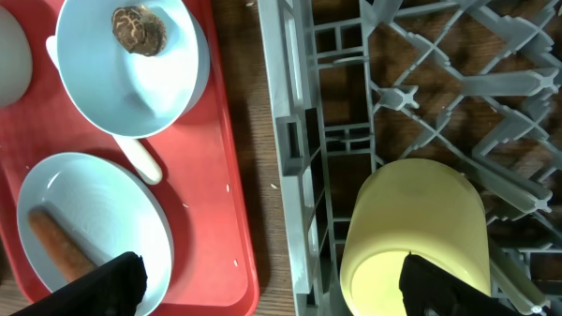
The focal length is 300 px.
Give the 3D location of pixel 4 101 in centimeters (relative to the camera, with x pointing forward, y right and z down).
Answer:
(27.4, -26.0, -5.3)

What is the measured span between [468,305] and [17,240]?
0.45 meters

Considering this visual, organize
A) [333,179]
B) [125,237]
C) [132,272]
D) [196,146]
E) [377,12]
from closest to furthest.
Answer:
[132,272] < [377,12] < [333,179] < [196,146] < [125,237]

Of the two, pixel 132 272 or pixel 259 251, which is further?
pixel 259 251

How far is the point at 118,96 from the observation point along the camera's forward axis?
25.5 centimetres

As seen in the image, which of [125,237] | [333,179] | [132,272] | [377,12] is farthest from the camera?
[125,237]

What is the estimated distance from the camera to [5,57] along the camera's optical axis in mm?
250

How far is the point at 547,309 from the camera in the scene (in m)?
0.21

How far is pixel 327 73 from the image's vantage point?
0.743 ft

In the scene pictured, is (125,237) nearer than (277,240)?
No

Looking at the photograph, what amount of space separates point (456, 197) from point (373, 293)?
6.4 cm

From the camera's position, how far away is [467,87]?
0.624ft

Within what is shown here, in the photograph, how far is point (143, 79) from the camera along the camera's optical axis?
0.852 ft

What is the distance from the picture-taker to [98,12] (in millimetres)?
224

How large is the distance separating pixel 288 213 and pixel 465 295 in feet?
0.31

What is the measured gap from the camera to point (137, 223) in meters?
0.30

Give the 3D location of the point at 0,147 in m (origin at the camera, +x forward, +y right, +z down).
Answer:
(0.320, -0.308, -0.011)

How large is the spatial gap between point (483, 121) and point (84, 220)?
1.226 feet

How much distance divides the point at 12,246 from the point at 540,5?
53.0 centimetres

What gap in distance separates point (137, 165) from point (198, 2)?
15.0 cm

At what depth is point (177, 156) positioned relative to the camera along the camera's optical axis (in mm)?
273

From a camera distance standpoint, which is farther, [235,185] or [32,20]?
[32,20]

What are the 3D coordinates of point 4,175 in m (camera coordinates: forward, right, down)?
(0.327, -0.310, 0.020)
